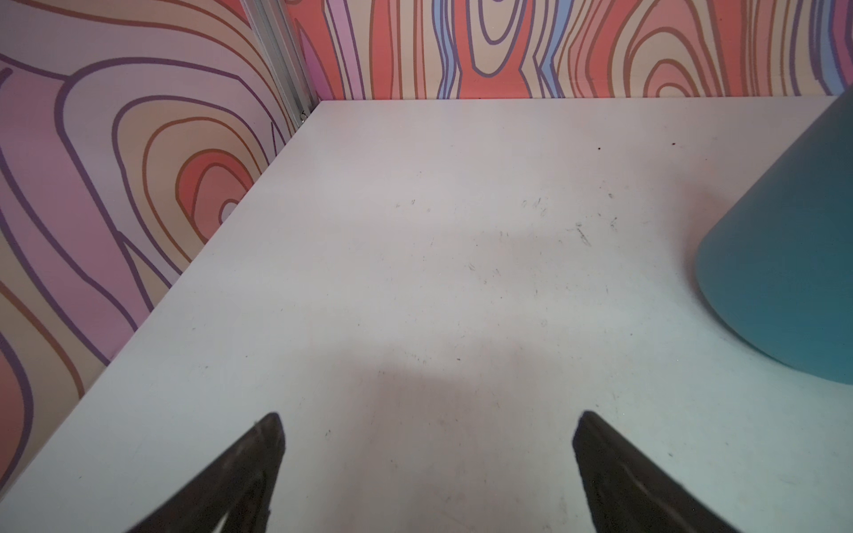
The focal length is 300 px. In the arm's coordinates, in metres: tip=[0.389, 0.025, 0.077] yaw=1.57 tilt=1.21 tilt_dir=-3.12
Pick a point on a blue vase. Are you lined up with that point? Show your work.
Blue vase: at (774, 256)
Going straight down, the gripper lands at: (437, 471)
Error right in the image: about 0.164 m
Error up in the image: about 0.068 m
Image right, in the arm's axes = (cos(yaw), sin(yaw)) = (cos(1.57), sin(1.57)) = (0.001, 1.000)
Image up, in the arm's axes = (-sin(yaw), cos(yaw)) = (-1.000, 0.001)
Move = error right * image right + error up * image up = 0.164 * (0.001, 1.000) + 0.068 * (-1.000, 0.001) = (-0.068, 0.164) m
New position = tip + move = (0.389, 0.025) + (-0.068, 0.164) = (0.321, 0.189) m
Distance to move = sqrt((-0.068)^2 + 0.164^2) = 0.178 m
Lined up (within 0.02 m)? 0.178 >= 0.02, so no
